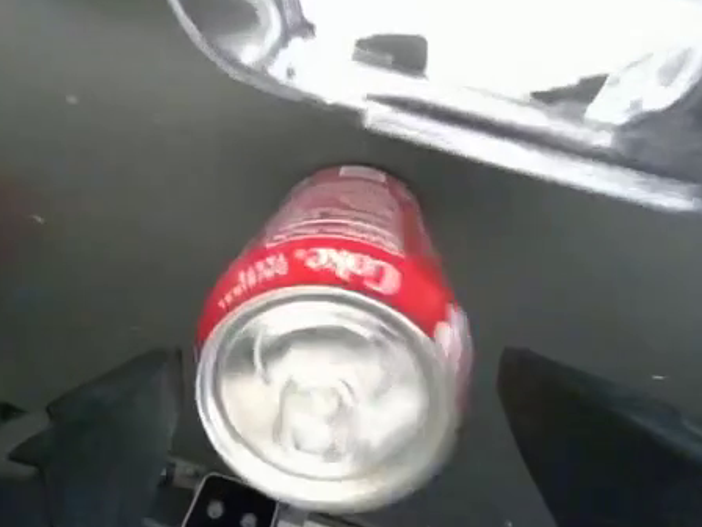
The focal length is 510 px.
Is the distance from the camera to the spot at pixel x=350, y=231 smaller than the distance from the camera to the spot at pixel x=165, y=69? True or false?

True.

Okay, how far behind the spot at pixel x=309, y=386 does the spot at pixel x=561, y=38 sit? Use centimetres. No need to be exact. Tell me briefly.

8 cm more distance.

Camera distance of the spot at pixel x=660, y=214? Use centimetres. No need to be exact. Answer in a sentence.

I'd say 21 cm.

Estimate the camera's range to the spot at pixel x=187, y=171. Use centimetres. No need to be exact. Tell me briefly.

22 cm from the camera.

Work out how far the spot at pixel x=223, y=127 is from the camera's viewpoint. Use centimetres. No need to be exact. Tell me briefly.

About 21 cm from the camera.

